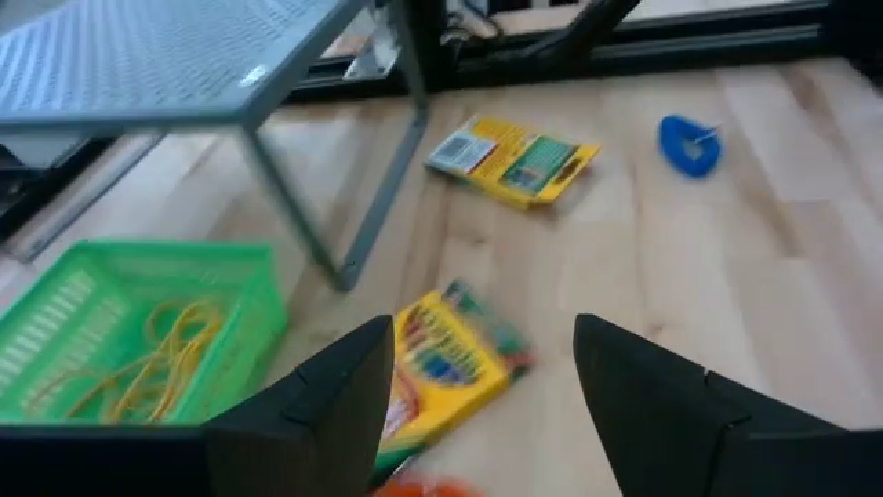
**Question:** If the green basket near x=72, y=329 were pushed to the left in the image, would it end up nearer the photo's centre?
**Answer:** no

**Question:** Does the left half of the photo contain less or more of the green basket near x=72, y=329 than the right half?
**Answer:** more

